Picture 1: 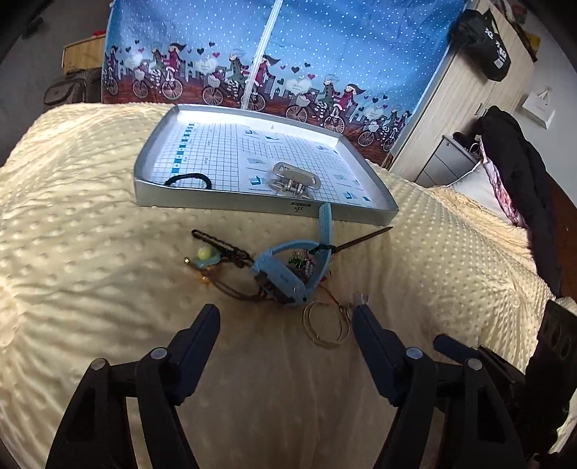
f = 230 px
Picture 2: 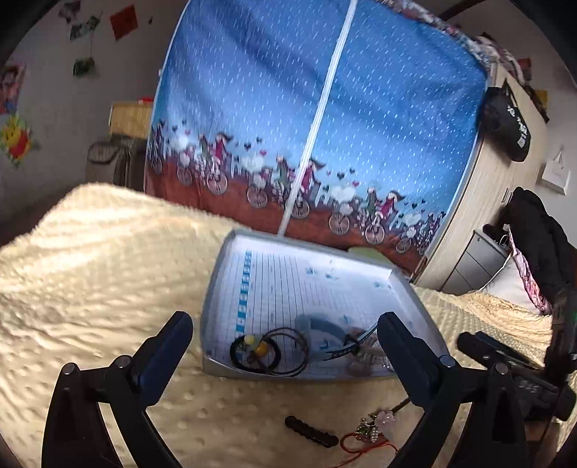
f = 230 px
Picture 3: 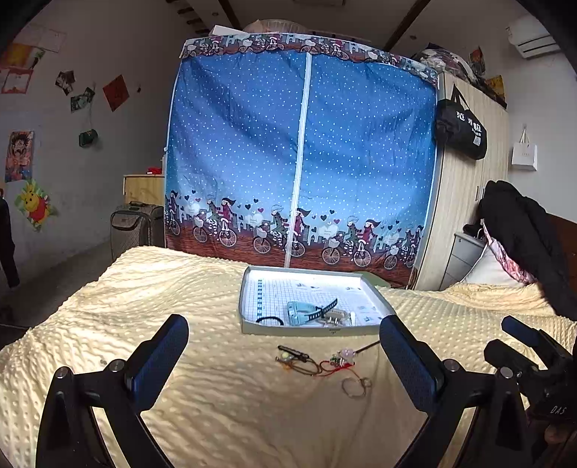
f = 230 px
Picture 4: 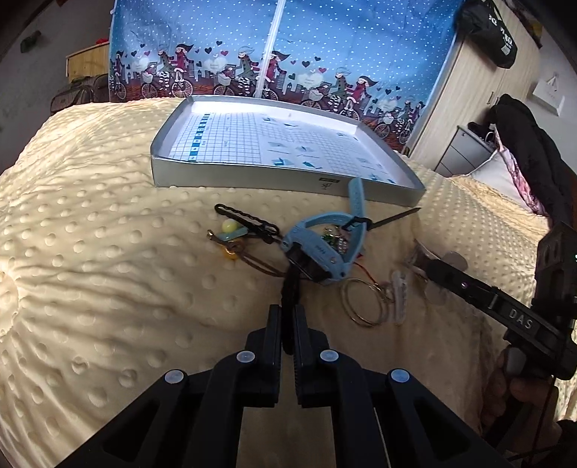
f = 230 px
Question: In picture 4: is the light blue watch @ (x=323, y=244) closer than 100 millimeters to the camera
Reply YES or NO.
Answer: NO.

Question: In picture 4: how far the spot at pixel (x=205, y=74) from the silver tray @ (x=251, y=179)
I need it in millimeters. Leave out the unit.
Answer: 841

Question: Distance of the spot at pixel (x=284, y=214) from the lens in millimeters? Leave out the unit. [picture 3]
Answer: 1143

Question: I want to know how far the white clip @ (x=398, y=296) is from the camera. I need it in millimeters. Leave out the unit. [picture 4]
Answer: 187

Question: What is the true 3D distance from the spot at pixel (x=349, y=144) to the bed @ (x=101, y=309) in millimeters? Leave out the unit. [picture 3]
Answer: 1170

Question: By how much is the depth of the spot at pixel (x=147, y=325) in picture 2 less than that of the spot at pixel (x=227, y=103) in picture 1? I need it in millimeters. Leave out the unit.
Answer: 648

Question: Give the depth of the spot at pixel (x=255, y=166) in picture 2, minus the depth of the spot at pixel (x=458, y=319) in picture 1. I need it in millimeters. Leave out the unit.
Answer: 636

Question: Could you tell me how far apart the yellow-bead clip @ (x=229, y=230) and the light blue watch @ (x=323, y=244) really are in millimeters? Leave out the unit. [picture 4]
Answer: 69

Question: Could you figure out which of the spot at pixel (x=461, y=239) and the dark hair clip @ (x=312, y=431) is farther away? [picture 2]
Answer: spot at pixel (x=461, y=239)

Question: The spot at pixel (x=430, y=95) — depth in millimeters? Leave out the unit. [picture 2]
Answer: 691

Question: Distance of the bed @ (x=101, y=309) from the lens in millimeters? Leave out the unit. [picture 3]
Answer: 362

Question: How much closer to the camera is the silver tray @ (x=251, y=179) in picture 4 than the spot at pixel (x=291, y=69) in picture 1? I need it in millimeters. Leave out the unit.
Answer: 501

